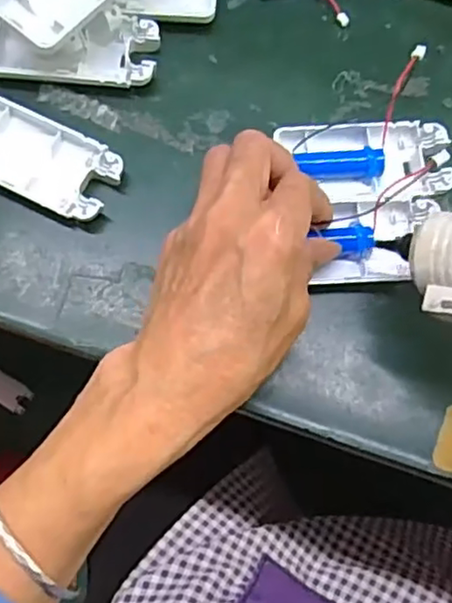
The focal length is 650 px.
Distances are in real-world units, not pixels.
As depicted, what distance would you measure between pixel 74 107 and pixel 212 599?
1.061 feet

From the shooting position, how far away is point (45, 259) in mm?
344

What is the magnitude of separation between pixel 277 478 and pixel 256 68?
41.1cm

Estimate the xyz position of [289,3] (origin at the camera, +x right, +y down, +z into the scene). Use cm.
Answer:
(3.9, -18.1, 38.6)

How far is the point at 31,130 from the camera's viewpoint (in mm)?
359

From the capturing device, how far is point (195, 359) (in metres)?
0.26

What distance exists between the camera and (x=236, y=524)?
0.50m

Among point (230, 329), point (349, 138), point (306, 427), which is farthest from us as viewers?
point (349, 138)

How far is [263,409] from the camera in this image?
33.0 cm

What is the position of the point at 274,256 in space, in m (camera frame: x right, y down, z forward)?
(0.019, -0.018, 0.263)

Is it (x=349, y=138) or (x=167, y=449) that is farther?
(x=349, y=138)

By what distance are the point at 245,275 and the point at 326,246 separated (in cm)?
8.2

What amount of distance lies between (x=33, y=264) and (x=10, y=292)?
0.061ft

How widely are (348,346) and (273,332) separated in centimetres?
8.2

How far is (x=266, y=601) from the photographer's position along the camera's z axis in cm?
45.2

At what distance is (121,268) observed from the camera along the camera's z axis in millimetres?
344

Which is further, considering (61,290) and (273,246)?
(61,290)

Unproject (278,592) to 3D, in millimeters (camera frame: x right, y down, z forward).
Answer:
(36, 202, 466)

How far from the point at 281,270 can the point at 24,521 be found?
0.15 m

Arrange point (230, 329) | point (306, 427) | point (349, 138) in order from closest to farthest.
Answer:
point (230, 329), point (306, 427), point (349, 138)

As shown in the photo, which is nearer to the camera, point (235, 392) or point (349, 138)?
point (235, 392)

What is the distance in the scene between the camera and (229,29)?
38.1 centimetres

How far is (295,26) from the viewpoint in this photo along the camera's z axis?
0.38m
